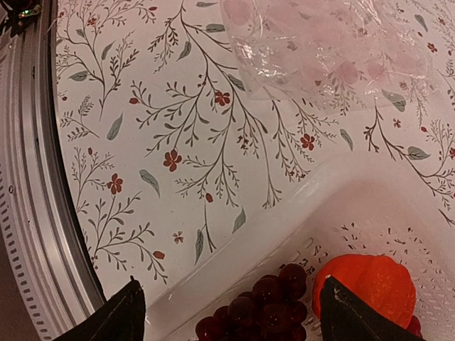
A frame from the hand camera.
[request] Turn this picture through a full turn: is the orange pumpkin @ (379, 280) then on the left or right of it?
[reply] right
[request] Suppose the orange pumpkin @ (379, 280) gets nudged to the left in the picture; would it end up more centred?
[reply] yes
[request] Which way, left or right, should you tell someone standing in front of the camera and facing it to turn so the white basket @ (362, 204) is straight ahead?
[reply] left
